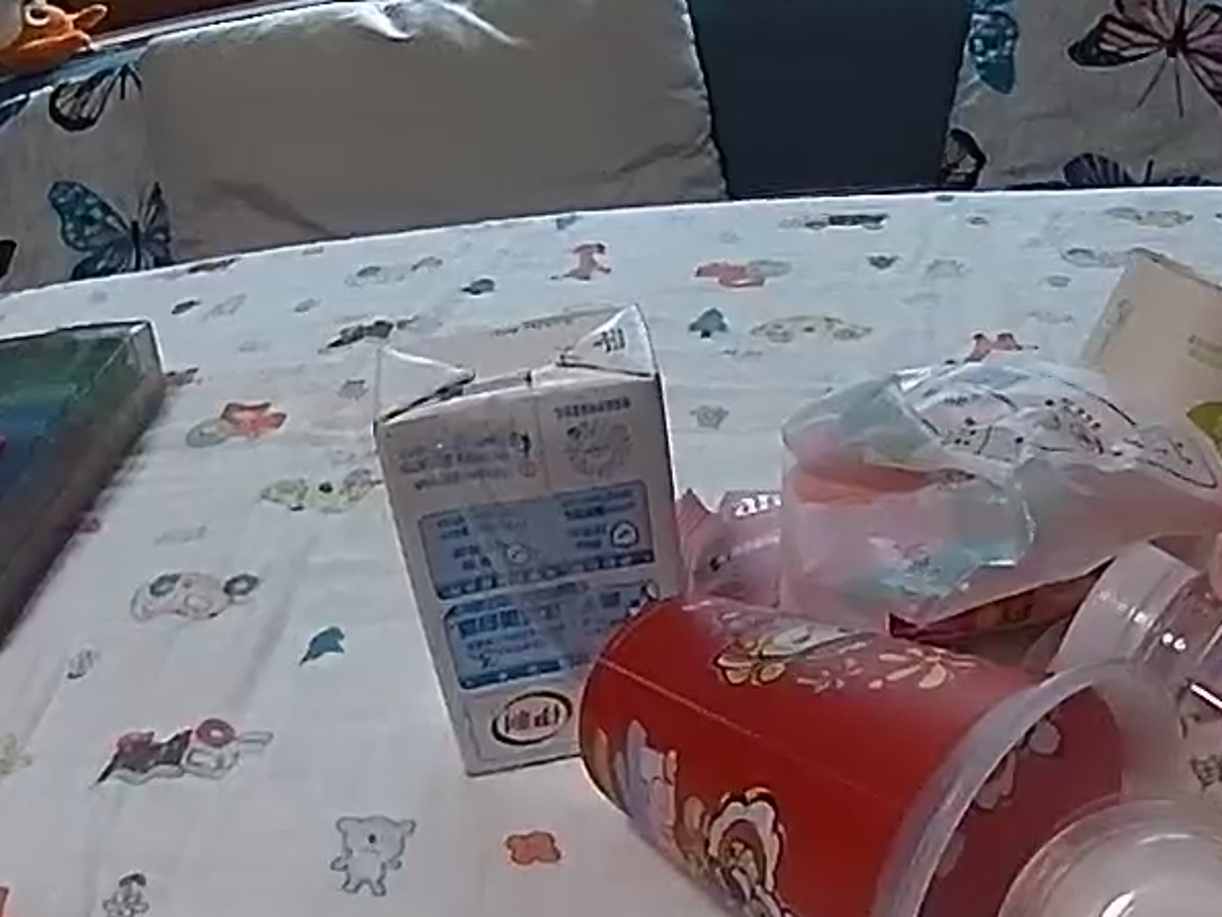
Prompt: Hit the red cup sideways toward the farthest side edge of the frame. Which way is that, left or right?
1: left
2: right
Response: 1

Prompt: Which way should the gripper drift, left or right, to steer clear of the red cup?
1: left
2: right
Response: 1

